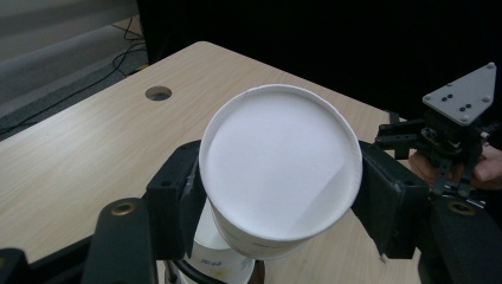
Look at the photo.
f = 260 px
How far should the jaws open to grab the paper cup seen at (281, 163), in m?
0.05

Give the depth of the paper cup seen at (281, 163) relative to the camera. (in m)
0.08

